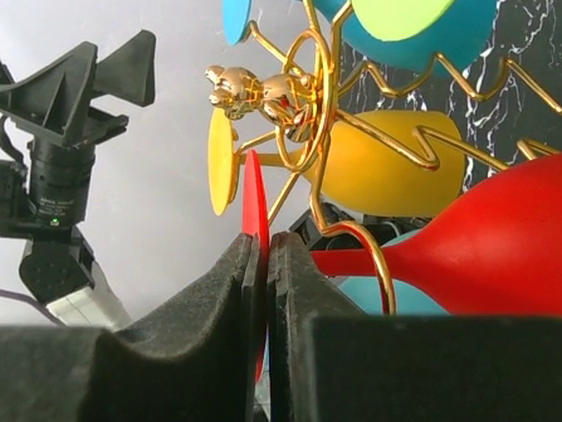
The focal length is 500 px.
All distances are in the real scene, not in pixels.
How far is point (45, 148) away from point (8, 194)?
6.4 centimetres

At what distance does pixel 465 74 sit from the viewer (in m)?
0.543

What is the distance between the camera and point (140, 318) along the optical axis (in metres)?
0.921

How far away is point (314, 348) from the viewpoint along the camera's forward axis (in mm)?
40

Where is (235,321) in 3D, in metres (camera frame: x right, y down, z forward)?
(-0.008, 0.021, 0.094)

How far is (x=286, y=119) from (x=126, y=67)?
0.330 metres

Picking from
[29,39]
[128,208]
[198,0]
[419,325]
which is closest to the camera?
[419,325]

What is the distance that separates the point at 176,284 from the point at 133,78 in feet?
1.673

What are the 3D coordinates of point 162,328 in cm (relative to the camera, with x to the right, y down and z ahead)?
(-1.8, 1.7, 7.6)

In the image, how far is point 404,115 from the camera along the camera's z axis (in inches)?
13.76

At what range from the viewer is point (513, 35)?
1.563 feet

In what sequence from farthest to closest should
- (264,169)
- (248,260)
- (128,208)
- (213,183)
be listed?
(264,169) > (128,208) > (213,183) > (248,260)

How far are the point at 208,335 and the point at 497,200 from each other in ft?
0.429

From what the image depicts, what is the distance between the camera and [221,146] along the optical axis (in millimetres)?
325

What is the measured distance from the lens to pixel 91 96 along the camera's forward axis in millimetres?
412

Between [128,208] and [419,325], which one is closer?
[419,325]

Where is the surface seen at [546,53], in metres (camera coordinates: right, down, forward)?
(0.244, -0.144, 0.440)

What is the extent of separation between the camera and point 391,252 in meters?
0.175

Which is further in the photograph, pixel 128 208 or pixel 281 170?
pixel 281 170

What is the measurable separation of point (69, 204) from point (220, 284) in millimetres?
449

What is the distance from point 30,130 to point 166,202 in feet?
1.498

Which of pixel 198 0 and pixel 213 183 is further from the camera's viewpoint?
pixel 198 0

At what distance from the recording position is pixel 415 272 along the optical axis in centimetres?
17.1
